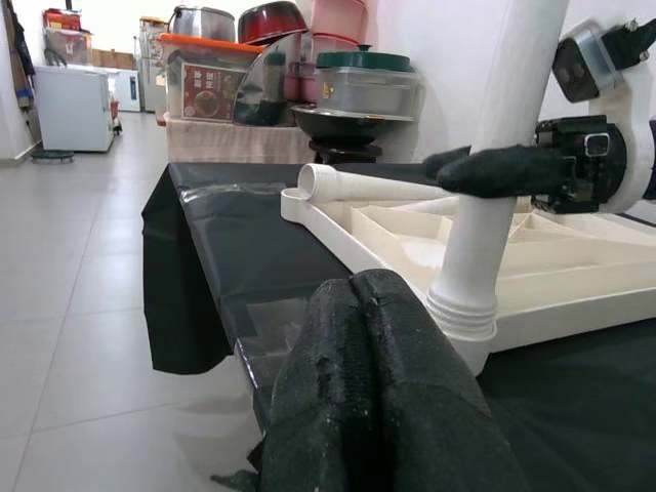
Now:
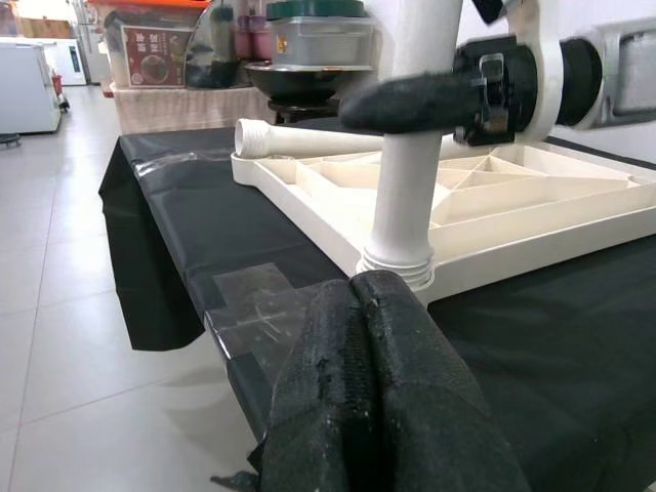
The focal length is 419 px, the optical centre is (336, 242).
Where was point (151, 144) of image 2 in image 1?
[197, 172]
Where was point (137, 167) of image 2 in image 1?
[183, 193]
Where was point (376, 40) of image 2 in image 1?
[419, 94]
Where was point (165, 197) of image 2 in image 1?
[207, 223]
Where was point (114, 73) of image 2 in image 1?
[169, 104]
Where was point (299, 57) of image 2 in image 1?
[344, 104]
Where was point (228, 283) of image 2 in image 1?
[260, 313]
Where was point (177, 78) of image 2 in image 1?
[226, 113]
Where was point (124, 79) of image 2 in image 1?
[178, 110]
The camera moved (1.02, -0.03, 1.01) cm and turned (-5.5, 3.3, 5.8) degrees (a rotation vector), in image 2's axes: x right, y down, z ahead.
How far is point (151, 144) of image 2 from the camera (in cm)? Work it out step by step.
Same point in image 1: (197, 172)
Lens distortion: small
Corrected for the turn = (197, 172) rotated by (5.5, -3.3, -5.8) degrees = (158, 144)
Disparity in x = 158 − 151 = 7 px, too small to triangulate
Estimated depth ≈ 73.2 cm
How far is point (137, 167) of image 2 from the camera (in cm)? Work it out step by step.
Same point in image 1: (183, 193)
Lens distortion: small
Corrected for the turn = (183, 193) rotated by (5.5, -3.3, -5.8) degrees = (146, 168)
Disparity in x = 146 − 137 = 9 px, too small to triangulate
Estimated depth ≈ 62.4 cm
